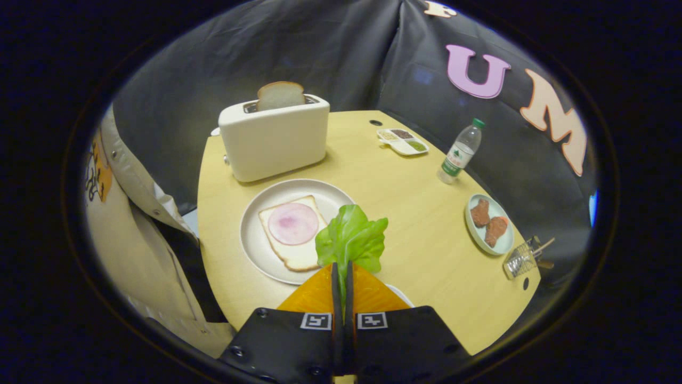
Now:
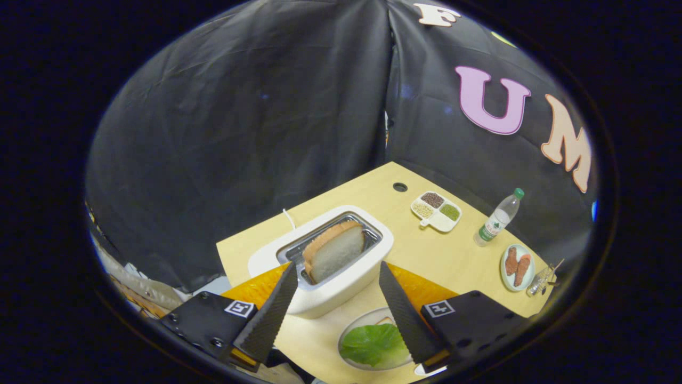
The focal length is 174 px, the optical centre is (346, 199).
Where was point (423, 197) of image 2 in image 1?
[392, 130]
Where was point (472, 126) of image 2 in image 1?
[456, 90]
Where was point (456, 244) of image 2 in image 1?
[415, 168]
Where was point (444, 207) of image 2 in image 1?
[411, 141]
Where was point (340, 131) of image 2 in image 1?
[338, 82]
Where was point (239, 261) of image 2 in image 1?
[219, 148]
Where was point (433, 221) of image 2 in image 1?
[395, 144]
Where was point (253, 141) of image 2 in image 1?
[264, 79]
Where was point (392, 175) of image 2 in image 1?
[373, 116]
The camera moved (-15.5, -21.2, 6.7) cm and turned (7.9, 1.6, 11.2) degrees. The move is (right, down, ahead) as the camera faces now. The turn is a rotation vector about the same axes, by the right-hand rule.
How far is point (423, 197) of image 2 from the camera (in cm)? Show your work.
Same point in image 1: (392, 130)
Lens distortion: too large to triangulate
Depth by eye ≈ 54.1 cm
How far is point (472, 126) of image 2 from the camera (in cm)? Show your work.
Same point in image 1: (456, 90)
Lens distortion: too large to triangulate
Depth by eye ≈ 46.0 cm
